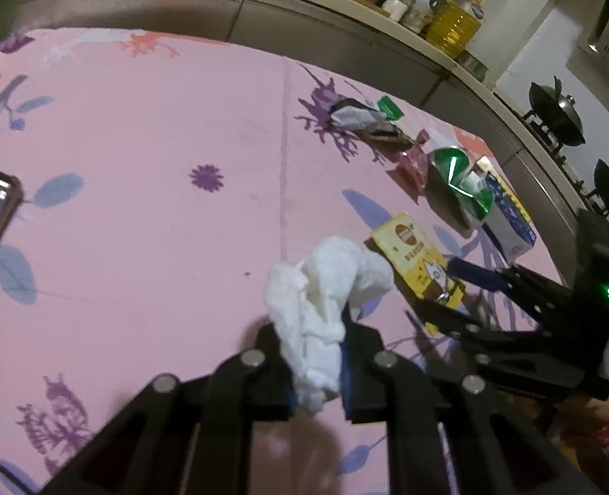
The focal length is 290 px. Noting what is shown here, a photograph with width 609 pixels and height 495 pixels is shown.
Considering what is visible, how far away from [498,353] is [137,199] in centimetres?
25.2

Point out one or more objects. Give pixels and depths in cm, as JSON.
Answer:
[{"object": "pink flowered tablecloth", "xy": [150, 167], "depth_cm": 17.8}, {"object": "pouch", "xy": [415, 255], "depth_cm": 22.9}, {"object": "crumpled white tissue", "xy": [327, 297], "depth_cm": 9.7}]

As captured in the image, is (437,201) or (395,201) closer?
(395,201)

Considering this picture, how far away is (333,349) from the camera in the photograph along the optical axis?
0.088 metres

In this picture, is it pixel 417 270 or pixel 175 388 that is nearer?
pixel 175 388

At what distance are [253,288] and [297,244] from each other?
0.047m

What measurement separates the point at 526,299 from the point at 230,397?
22.6 cm

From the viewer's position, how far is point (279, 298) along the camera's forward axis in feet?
0.316

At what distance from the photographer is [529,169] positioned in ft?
2.107

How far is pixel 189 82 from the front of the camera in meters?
0.249

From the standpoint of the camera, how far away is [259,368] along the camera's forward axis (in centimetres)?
7.7

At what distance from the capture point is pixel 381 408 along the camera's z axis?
0.068 m

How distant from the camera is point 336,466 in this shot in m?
0.133

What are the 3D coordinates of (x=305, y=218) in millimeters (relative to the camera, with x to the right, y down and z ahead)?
(1, -21, 213)

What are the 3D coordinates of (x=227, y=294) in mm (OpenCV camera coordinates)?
(-45, 27, 161)

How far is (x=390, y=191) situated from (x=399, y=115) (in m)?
0.094

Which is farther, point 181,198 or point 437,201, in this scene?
point 437,201

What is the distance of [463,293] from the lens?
234mm
